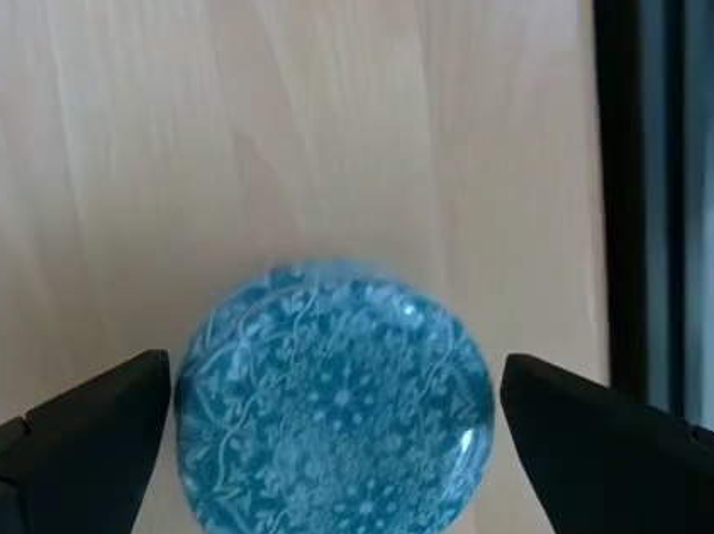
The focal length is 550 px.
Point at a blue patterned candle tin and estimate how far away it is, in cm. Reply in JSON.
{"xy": [333, 419], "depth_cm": 10.1}
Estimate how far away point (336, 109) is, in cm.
13.1
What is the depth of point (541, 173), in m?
0.146
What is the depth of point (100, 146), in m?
0.122
